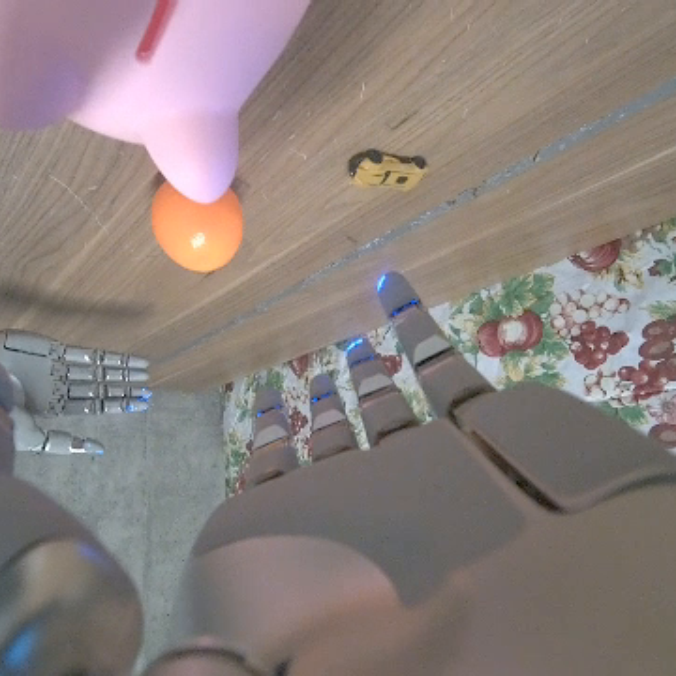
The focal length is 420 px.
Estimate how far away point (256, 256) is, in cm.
49.7
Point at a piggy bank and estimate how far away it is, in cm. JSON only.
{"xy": [104, 76], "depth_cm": 13.4}
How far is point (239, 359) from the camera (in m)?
0.893
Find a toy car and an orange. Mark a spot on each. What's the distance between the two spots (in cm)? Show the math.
Toy car: pixel (384, 173), depth ~ 36.0 cm
Orange: pixel (198, 224), depth ~ 32.9 cm
Difference across the image ~ 15.8 cm
Depth difference = 36.0 - 32.9 = 3.1 cm
Total distance = sqrt(difference across the image**2 + depth difference**2) = sqrt(15.8**2 + 3.1**2) = 16.1 cm
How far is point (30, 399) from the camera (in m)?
0.458
